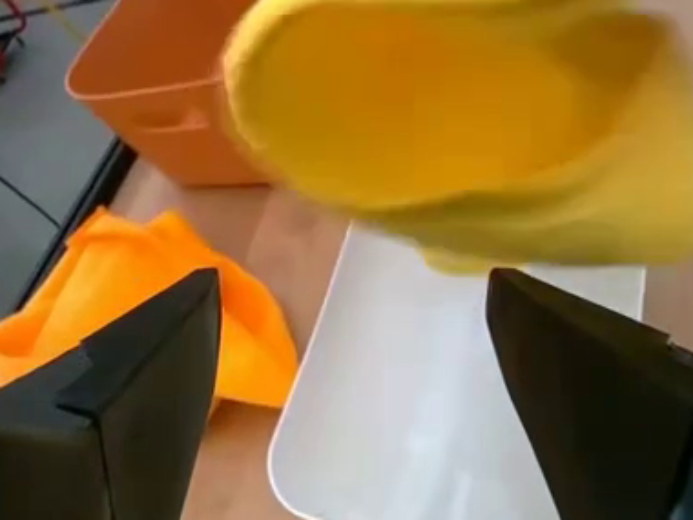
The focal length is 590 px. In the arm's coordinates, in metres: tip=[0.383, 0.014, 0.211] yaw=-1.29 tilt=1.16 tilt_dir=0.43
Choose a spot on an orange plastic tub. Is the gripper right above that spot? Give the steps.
Orange plastic tub: at (144, 70)
Where the gripper would land: below the image
Offset right in the image ≈ -0.198 m
Offset up in the image ≈ 0.378 m
Image right, in the arm's axes = (cos(yaw), sin(yaw)) = (cos(-1.29), sin(-1.29)) = (0.277, -0.961)
Image up, in the arm's axes = (-sin(yaw), cos(yaw)) = (0.961, 0.277)
Move = offset right × image right + offset up × image up = -0.198 × (0.277, -0.961) + 0.378 × (0.961, 0.277) = (0.308, 0.295) m
Goal = tip + move = (0.383, 0.014) + (0.308, 0.295) = (0.691, 0.309) m
Distance to move = √(0.308² + 0.295²) = 0.426 m
Lined up (within 0.02 m)? 0.426 ≥ 0.02, so no
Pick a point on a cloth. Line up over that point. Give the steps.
Cloth: at (124, 260)
Where the gripper would land: below the image
Offset right in the image ≈ -0.199 m
Offset up in the image ≈ 0.198 m
Image right, in the arm's axes = (cos(yaw), sin(yaw)) = (cos(-1.29), sin(-1.29)) = (0.277, -0.961)
Image up, in the arm's axes = (-sin(yaw), cos(yaw)) = (0.961, 0.277)
Move = offset right × image right + offset up × image up = -0.199 × (0.277, -0.961) + 0.198 × (0.961, 0.277) = (0.135, 0.246) m
Goal = tip + move = (0.383, 0.014) + (0.135, 0.246) = (0.518, 0.260) m
Distance to move = √(0.135² + 0.246²) = 0.281 m
Lined up already (within 0.02 m)? 0.281 ≥ 0.02, so no
